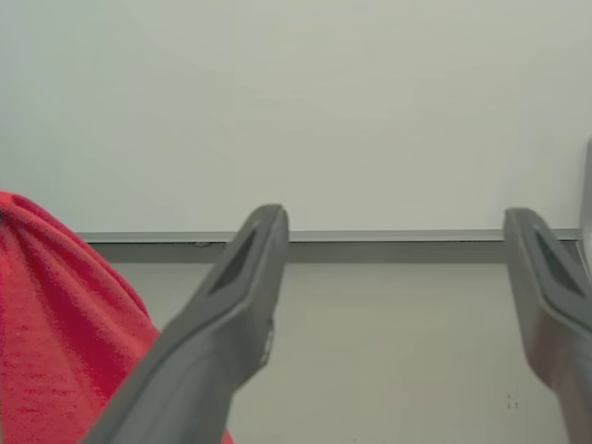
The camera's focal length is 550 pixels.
The range from the camera to the clothing located at column 45, row 334 is 166 mm.
Measured point to point, pixel column 493, row 7 and pixel column 254, row 442 are 589 mm apart.
The picture puts pixel column 494, row 429 at a depth of 605 mm.
Looking through the camera, pixel column 441, row 41 is about 647 mm away.
The z-distance from the camera to pixel column 493, row 7 is 608 mm.
The distance separating the clothing located at column 45, row 334 and pixel column 42, row 388 is roughly 17 mm.
Between pixel column 254, row 442 and pixel column 568, row 298, the lens is nearest to pixel column 568, row 298.
